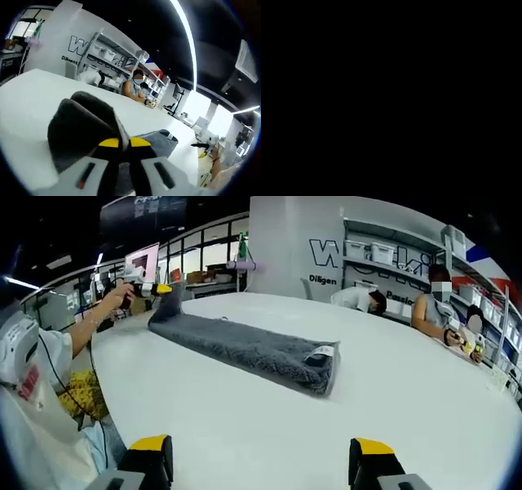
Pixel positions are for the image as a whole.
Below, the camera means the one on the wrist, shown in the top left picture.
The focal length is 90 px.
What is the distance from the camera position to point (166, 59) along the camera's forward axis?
11.022 ft

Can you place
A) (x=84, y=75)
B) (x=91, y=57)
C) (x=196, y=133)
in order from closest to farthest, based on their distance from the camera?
(x=84, y=75)
(x=91, y=57)
(x=196, y=133)

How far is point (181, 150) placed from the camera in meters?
0.352

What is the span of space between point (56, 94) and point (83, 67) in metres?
2.113

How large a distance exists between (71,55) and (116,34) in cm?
162.2

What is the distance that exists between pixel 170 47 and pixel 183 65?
48.93 inches

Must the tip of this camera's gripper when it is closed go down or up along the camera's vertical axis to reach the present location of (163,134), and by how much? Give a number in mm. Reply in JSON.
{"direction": "down", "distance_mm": 177}

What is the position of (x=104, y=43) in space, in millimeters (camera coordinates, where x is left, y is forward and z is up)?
(698, 2161, 1660)

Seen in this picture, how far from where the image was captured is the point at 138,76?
168.5 centimetres

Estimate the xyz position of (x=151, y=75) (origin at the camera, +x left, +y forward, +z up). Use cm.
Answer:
(-113.1, 377.0, 103.4)

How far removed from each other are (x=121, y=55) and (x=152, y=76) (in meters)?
1.936

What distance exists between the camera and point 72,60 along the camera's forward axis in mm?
1886

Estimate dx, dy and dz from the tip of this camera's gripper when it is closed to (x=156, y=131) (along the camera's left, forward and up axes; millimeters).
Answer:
(-178, 347, -156)

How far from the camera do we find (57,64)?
161.9 cm

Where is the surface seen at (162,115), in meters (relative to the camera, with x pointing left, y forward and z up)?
(-0.545, 1.220, -0.272)

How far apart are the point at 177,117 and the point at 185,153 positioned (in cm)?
302.3

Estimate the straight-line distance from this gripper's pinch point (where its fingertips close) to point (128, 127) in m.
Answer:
0.302

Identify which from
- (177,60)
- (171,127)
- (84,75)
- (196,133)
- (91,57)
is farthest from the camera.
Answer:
(196,133)

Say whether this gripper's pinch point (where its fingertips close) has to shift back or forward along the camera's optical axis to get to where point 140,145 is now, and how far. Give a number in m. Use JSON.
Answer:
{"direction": "back", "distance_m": 0.039}

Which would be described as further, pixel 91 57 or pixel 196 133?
pixel 196 133

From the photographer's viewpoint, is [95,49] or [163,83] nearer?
[95,49]

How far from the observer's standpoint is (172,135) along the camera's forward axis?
44.5 cm

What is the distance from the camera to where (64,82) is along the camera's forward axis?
562 millimetres

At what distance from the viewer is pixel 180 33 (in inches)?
58.75

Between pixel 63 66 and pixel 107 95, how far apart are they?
2.005m

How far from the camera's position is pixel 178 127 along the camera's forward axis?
2.896 ft

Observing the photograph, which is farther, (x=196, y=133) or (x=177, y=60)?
(x=196, y=133)
